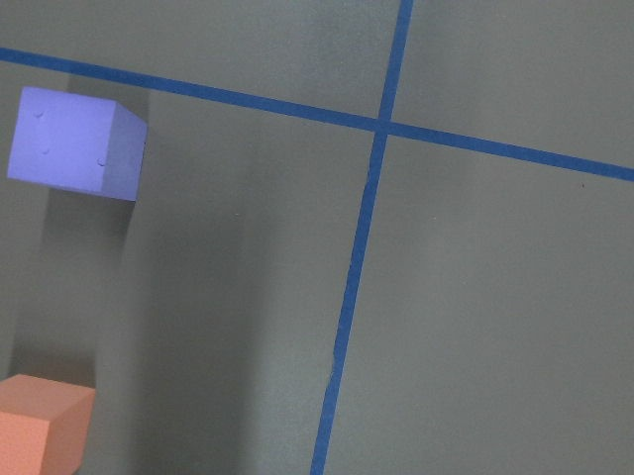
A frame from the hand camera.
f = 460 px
* **measured depth of the spot at (534, 102) (centimeters):** 36.5
* **the spot at (161, 15) z-depth (centimeters):** 35.7
* **the spot at (566, 423) distance from viewpoint (centimeters):** 36.3
* **3D dist the spot at (534, 102) to the spot at (290, 181) (centimeters):** 20.5
* **the spot at (449, 339) depth (from camera) (centimeters):** 36.1
* **Distance (the spot at (474, 386), the spot at (449, 339)) (centimeters):** 4.2
